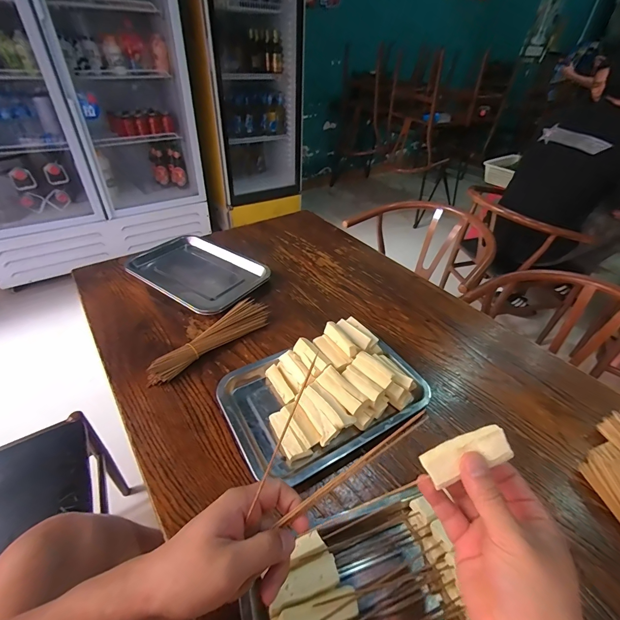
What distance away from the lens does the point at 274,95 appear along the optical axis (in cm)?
213.8

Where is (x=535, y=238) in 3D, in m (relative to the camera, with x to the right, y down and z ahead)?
(1.093, -0.347, 1.607)

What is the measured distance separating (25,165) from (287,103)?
1519 mm

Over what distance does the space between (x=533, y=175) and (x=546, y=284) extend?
1.673ft

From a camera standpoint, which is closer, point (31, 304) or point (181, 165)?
point (31, 304)

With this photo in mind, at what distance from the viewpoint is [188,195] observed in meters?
1.986

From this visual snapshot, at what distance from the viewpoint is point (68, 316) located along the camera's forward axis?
175.8 cm

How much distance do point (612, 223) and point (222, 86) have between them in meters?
2.091

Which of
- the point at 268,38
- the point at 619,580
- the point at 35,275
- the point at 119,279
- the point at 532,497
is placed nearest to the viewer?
the point at 532,497

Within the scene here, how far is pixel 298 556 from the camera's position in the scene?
1.153ft

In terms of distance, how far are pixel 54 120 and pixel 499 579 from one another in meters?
1.950

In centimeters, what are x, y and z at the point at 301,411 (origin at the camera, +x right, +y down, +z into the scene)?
(-1.2, 15.1, 49.4)

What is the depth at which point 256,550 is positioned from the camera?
0.854ft

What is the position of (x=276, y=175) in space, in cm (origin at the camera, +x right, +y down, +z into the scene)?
(-22.7, -90.5, 222.9)

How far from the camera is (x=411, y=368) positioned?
0.584 m

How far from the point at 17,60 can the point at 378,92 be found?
6.706ft

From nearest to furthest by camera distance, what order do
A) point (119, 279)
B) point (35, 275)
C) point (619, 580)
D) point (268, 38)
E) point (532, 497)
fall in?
point (532, 497) < point (619, 580) < point (119, 279) < point (35, 275) < point (268, 38)

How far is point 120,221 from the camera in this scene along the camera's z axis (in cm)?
178.8

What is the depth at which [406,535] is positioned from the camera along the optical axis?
388 mm

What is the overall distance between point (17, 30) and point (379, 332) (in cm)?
184.7

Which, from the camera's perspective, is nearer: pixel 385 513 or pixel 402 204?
pixel 385 513

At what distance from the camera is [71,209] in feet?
5.896
